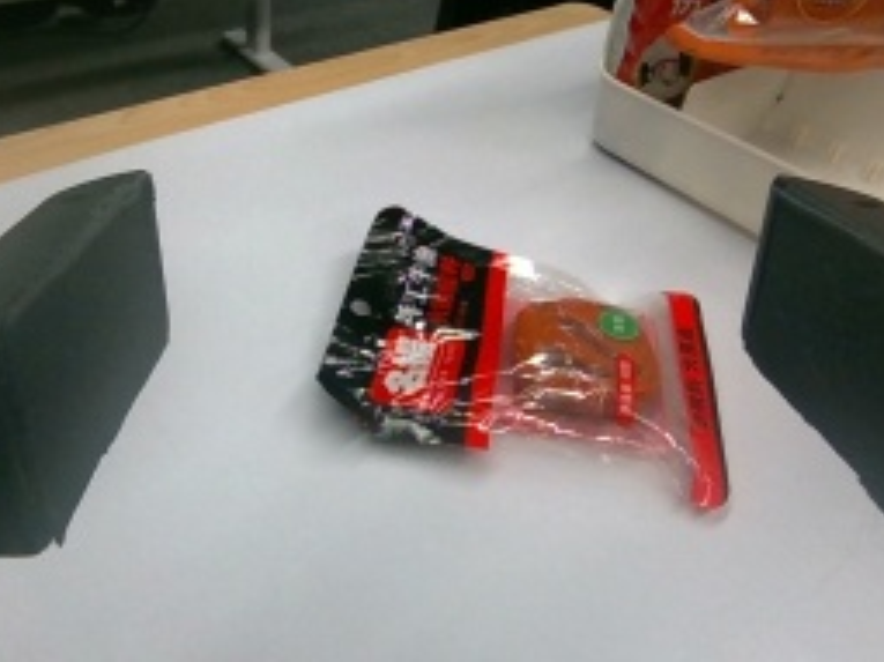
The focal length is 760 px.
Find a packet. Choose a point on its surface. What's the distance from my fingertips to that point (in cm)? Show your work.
Where the fingertips would meet: pixel (441, 214), depth ≈ 10.8 cm
Packet: pixel (483, 351), depth ≈ 30.1 cm
Forward = object depth - fingertip depth = 30.1 - 10.8 = 19.3 cm
Right of the fingertips ≈ 2.5 cm
Down from the fingertips ≈ 4.6 cm
Total distance = sqrt(forward^2 + right^2 + down^2) = sqrt(19.3^2 + 2.5^2 + 4.6^2) = 20.0 cm
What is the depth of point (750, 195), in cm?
39.5
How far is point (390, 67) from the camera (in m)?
0.557
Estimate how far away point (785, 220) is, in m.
0.090
